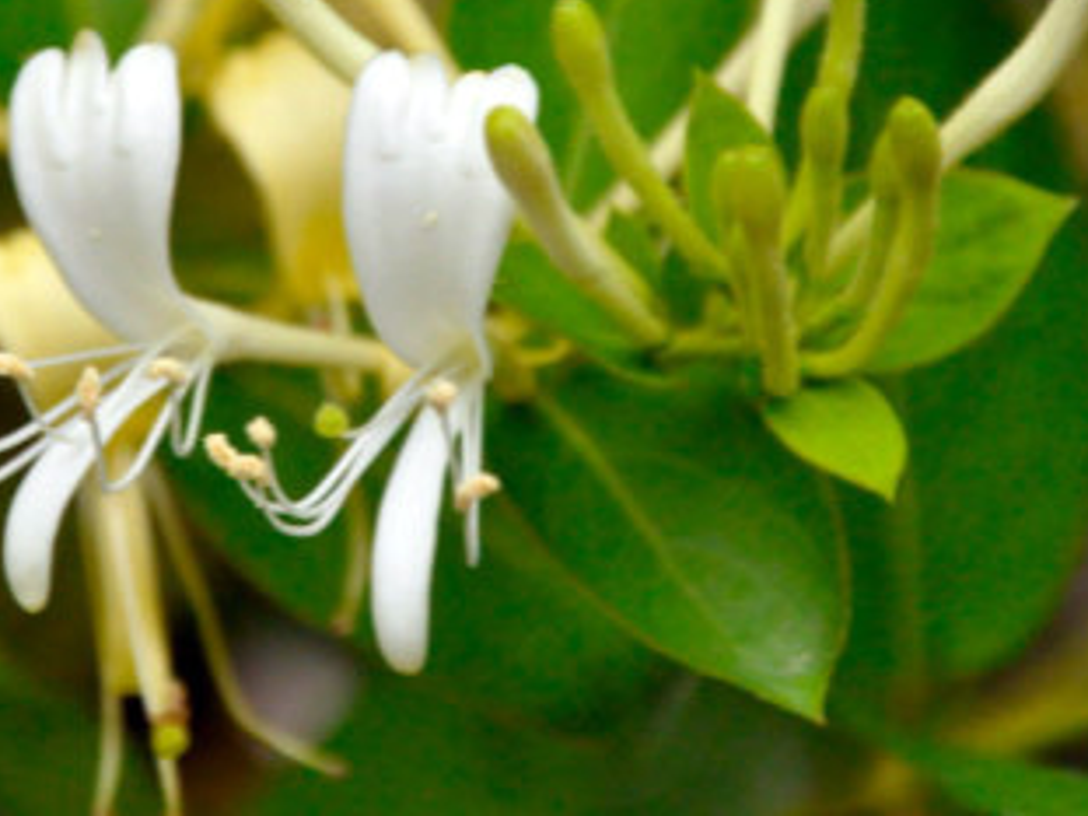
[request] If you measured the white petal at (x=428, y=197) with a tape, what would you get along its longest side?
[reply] 1.5 cm.
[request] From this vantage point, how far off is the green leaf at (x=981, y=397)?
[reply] 21.8 cm.
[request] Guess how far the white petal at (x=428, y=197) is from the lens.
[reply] 17.5 cm.
